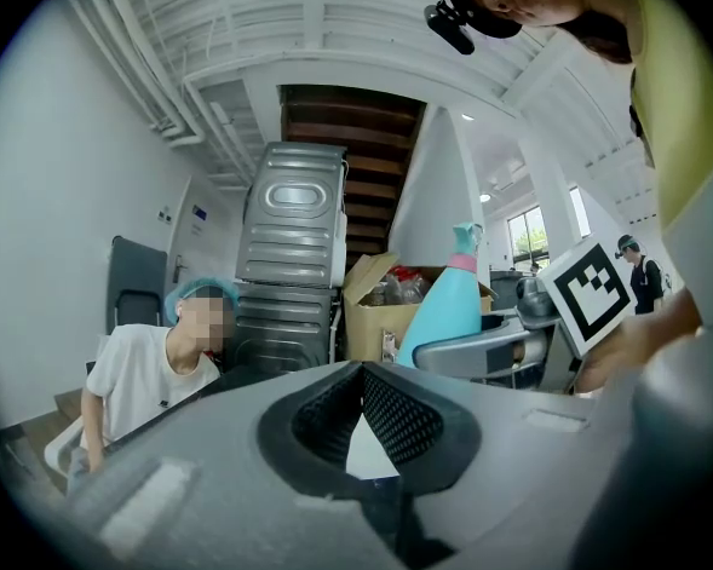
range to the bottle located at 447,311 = 6.2 inches
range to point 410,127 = 51.6 inches
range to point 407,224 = 78.2 inches
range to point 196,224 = 76.1 inches
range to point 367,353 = 24.0 inches
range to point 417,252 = 67.8 inches
